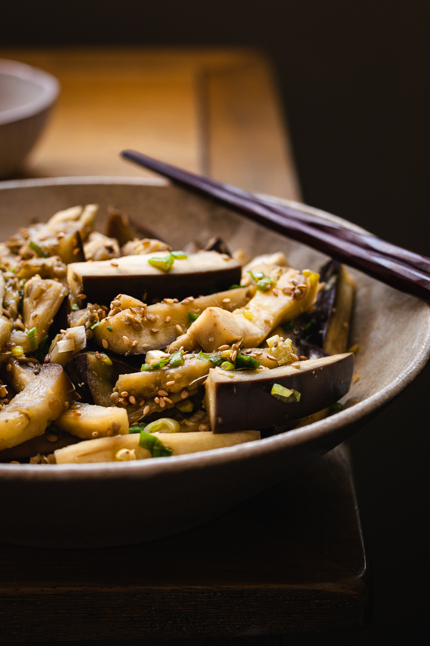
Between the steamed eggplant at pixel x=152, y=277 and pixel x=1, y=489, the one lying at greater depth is the steamed eggplant at pixel x=152, y=277.
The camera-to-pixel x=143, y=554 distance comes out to 322 millimetres.
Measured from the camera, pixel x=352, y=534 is 335 millimetres away.
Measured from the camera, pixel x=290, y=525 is 337 millimetres away.
